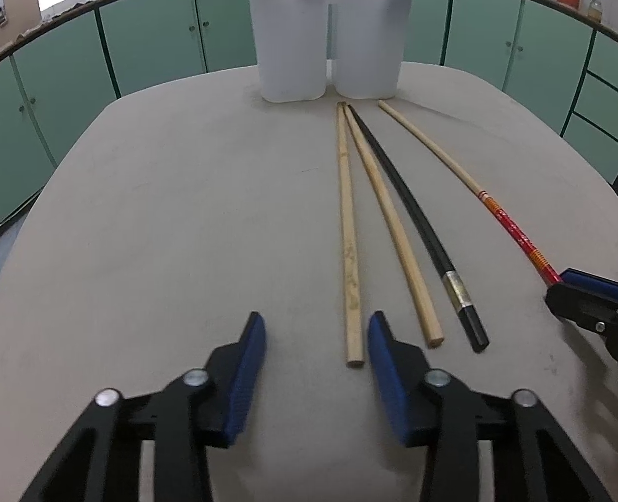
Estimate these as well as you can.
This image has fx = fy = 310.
(1) Between the beige table at x=165, y=230 and the spot at x=412, y=138, what's closest to the camera? Tell me briefly.
Solution: Closer: the beige table at x=165, y=230
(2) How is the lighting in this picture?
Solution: Soft, even and slightly dim
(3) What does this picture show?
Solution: A robot gripper's open fingers reach over a pale table where four chopsticks lie near two white containers, with green cabinets behind.
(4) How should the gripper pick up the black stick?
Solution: Close the fingers gently across its narrow width, taking care not to catch the wooden stick beside it.
